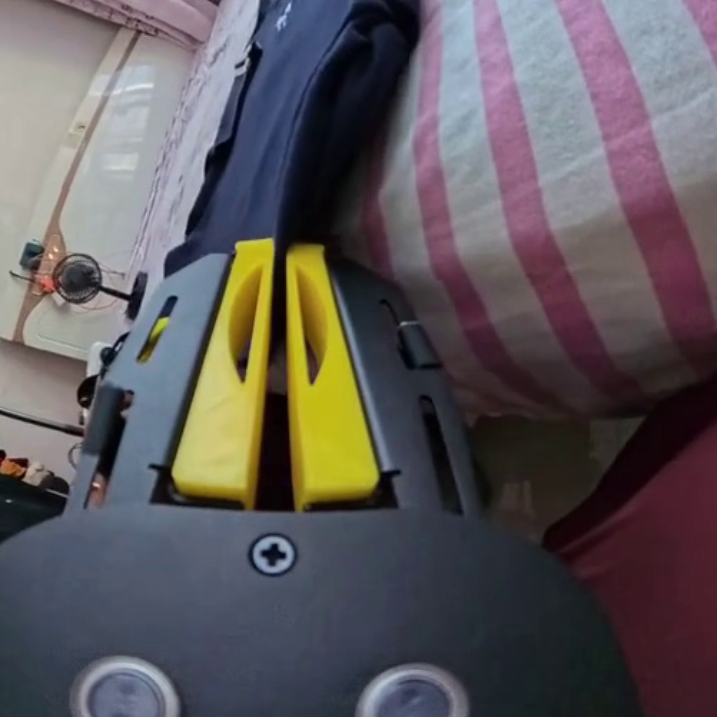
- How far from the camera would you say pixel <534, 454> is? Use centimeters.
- 91.6 cm
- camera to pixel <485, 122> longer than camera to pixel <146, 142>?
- no
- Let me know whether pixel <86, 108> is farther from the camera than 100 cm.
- yes
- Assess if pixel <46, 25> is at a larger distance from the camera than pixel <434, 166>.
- yes
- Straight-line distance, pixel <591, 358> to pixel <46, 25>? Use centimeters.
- 356.5 cm
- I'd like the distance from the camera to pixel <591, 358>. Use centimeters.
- 16.1 cm
